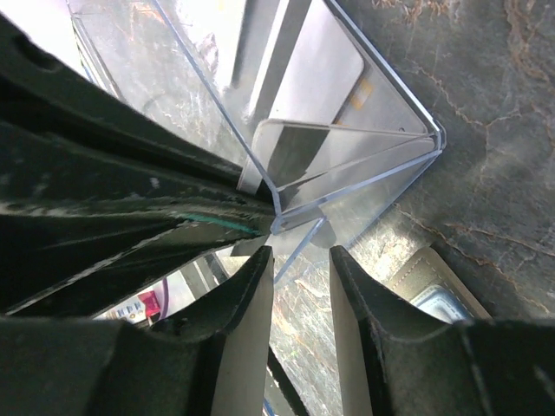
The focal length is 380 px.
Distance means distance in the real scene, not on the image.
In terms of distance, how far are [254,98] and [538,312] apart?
0.495 feet

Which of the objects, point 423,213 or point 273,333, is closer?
point 423,213

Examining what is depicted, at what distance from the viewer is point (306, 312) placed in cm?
23.4

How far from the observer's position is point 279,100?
0.563ft

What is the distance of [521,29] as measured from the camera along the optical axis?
84 millimetres

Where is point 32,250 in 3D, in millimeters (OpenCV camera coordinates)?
(-62, 11, 99)

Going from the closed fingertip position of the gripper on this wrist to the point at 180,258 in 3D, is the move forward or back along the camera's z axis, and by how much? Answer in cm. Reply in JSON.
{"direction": "back", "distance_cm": 2.4}

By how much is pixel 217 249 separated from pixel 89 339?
0.09m

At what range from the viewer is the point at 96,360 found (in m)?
0.03

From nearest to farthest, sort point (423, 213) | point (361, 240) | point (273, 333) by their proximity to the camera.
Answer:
point (423, 213), point (361, 240), point (273, 333)

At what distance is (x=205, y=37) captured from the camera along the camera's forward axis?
0.704 feet

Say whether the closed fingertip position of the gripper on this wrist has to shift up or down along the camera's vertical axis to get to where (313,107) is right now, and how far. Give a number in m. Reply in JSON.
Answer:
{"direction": "up", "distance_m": 0.058}

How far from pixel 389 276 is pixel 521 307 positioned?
55mm

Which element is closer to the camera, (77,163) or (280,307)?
(77,163)

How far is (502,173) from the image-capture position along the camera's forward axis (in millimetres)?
99

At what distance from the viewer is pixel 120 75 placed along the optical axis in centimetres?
45.1

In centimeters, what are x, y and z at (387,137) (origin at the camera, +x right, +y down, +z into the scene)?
(3.7, -2.4, 12.3)

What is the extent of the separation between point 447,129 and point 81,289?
0.392 feet

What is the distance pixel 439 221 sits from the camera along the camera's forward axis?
0.402 feet

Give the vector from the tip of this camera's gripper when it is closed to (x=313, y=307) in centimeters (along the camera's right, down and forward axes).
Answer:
(1.2, 4.2, 7.4)

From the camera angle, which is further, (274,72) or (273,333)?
(273,333)

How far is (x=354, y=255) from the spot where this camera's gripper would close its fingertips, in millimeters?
34

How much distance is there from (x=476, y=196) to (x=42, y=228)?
0.12m

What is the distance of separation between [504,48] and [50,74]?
106mm

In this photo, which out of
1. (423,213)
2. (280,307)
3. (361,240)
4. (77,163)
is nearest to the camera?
(77,163)

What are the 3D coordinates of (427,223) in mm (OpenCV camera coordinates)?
(53, 5, 128)

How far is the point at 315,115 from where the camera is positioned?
150mm
